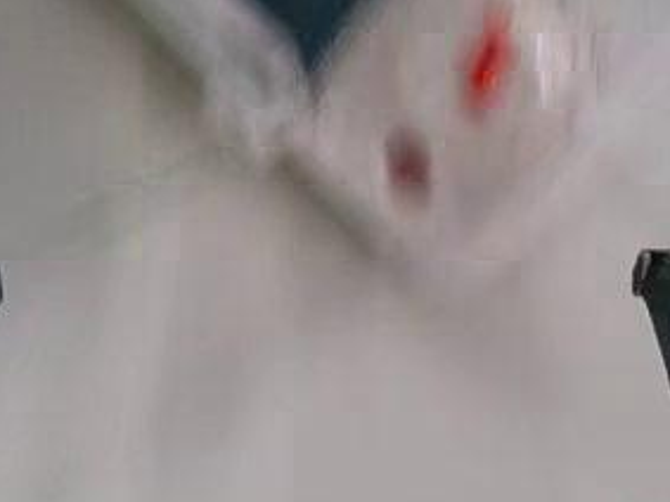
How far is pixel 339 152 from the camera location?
26.1cm

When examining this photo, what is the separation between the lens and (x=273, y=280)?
10.49 inches

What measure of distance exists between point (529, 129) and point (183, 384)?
0.105 meters

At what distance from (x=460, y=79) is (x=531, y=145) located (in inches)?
0.93

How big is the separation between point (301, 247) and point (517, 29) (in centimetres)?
9.4

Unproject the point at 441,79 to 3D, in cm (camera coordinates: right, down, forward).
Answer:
(2.6, -4.3, 23.3)

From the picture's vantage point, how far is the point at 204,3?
0.841 ft

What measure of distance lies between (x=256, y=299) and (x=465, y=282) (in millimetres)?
68

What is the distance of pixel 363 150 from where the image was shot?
0.843 feet

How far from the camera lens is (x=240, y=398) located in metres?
0.238

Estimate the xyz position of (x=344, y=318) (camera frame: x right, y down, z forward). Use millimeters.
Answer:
(2, 19, 267)

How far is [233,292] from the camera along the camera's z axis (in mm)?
258

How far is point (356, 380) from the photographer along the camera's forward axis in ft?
0.840

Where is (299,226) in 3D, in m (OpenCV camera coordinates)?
(-0.011, -0.008, 0.281)

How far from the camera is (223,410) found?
9.21 inches

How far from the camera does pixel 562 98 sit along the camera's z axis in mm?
214
